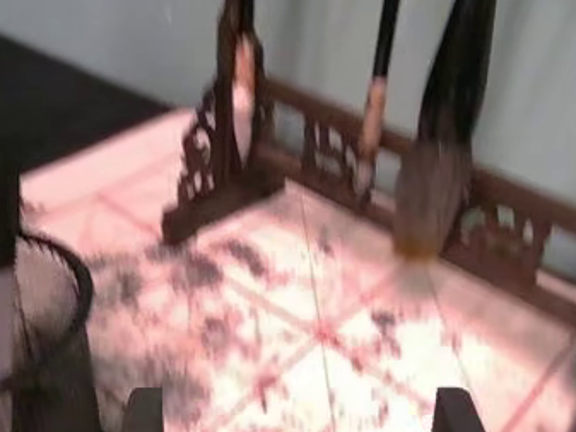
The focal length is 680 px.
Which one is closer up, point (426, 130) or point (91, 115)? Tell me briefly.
point (426, 130)
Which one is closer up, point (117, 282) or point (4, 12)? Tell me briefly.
point (117, 282)
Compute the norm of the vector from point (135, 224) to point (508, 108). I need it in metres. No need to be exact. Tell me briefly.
Just about 0.25 m.
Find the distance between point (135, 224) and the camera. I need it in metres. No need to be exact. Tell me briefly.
The camera is 0.45 m from point (135, 224).
